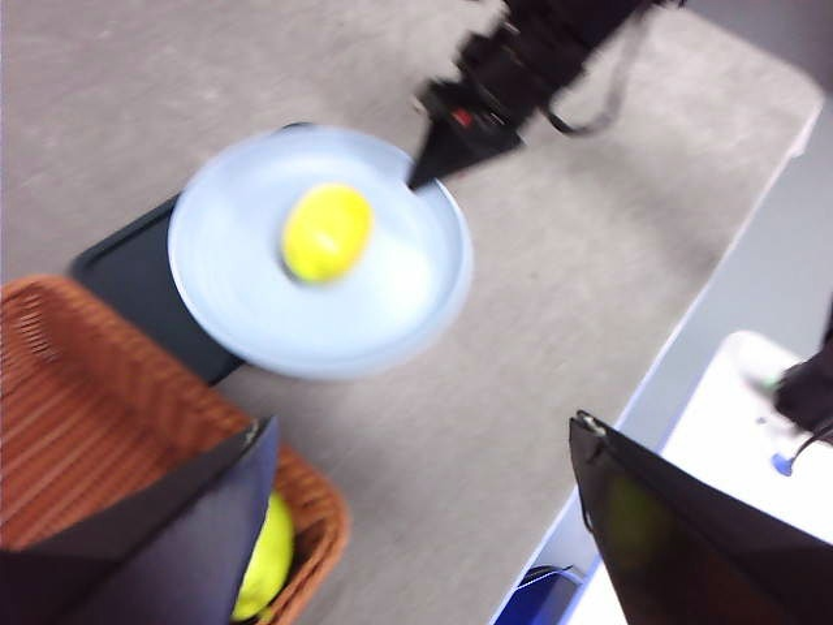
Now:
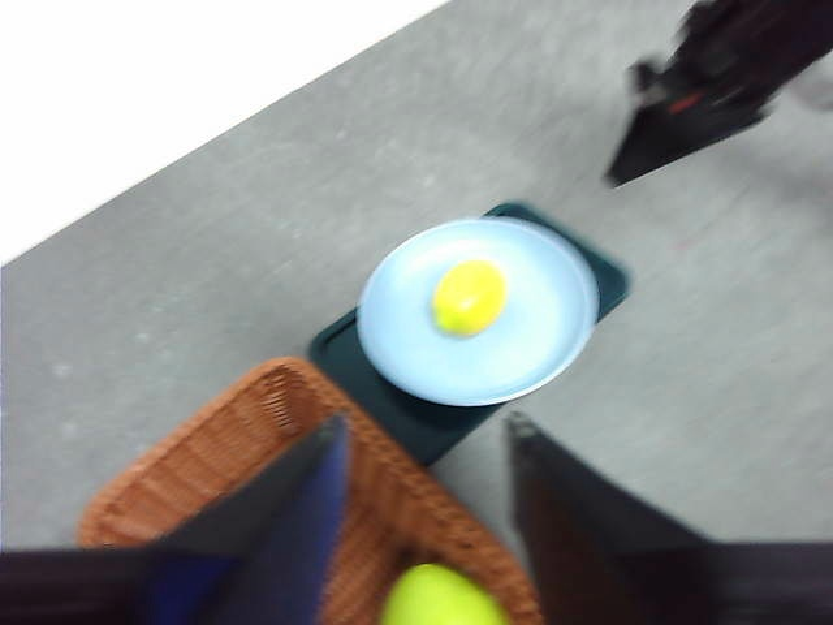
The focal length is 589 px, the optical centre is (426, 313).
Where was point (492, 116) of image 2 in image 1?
[281, 32]
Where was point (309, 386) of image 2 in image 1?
[70, 305]
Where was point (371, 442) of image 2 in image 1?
[146, 360]
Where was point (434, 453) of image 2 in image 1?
[219, 370]
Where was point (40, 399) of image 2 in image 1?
out of view
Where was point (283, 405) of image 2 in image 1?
[38, 328]
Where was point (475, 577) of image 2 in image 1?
hidden
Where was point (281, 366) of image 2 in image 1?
[34, 284]
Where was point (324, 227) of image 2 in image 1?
[87, 136]
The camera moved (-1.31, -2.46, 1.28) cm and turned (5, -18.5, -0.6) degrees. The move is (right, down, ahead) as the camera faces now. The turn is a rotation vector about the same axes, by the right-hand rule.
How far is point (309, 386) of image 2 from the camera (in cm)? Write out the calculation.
Same point in image 1: (70, 305)
Lens distortion: small
With the camera's turn undone = (70, 305) rotated by (-5, 18.5, 0.6) degrees = (293, 352)
Disparity in y = 352 - 386 = -34 px
Pixels from centre = 352 - 313 = 39 px
Depth = (focal length * move down - pixels from centre * move ahead) / disparity = (589 * (-2.46) - 39 * 1.28) / (-34) = (-1448.94 - 49.92) / (-34) = -1498.86 / (-34) = 44.1 cm
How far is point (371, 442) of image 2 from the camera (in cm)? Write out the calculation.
Same point in image 1: (146, 360)
Lens distortion: small
With the camera's turn undone = (146, 360) rotated by (-5, 18.5, 0.6) degrees = (352, 404)
Disparity in y = 404 - 442 = -38 px
Pixels from centre = 404 - 313 = 91 px
Depth = (focal length * move down - pixels from centre * move ahead) / disparity = (589 * (-2.46) - 91 * 1.28) / (-38) = (-1448.94 - 116.48) / (-38) = -1565.42 / (-38) = 41.2 cm
